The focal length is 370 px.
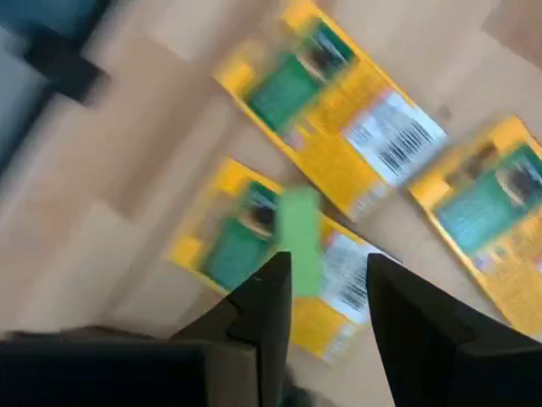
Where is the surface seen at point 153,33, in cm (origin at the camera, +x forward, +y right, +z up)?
(22.9, -7.2, 10.4)

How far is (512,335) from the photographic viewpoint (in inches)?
2.31

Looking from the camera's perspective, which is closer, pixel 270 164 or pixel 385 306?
pixel 385 306

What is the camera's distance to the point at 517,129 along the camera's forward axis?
0.19 metres

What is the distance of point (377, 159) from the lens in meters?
0.20

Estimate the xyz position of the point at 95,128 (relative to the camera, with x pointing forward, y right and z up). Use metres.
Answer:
(0.235, -0.109, 0.047)

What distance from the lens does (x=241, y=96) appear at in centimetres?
21.7

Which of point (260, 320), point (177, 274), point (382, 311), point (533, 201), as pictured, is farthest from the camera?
point (177, 274)

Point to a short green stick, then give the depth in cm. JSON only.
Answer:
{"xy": [299, 235], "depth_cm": 20.3}

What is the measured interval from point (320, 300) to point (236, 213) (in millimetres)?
69

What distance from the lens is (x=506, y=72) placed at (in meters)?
0.20

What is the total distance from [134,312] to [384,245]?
15.9cm

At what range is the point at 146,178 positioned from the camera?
9.08 inches

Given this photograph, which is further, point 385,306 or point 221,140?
point 221,140

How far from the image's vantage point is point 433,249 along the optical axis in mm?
206

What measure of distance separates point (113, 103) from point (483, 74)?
221mm

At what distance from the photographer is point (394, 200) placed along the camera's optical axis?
20.8 centimetres

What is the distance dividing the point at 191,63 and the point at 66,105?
0.08 metres
